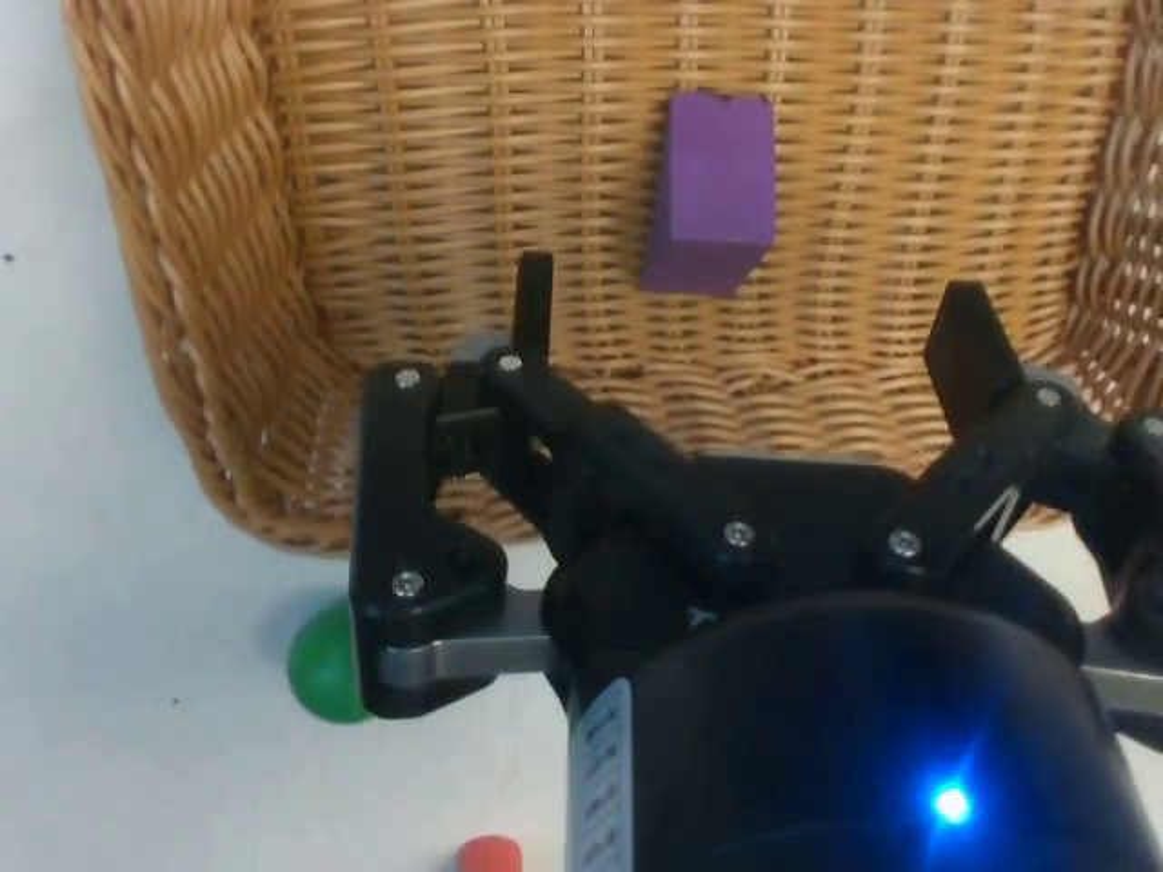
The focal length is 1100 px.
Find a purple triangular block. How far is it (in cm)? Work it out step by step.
Position in the image: (713, 193)
Edges: (701, 293), (733, 96)
Span in pixels = sqrt((733 - 701)**2 + (293 - 96)**2) = 200 px
Real span ~ 5.7 cm
Distance from the camera = focal length * real span / span in pixels = 1100 * 5.7 / 200 = 31.4 cm
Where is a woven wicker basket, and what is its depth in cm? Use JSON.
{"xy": [191, 238], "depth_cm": 26.6}
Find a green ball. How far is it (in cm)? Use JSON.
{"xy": [322, 667], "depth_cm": 37.9}
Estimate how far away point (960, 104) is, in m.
0.317
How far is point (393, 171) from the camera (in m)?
0.311
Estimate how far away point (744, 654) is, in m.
0.117
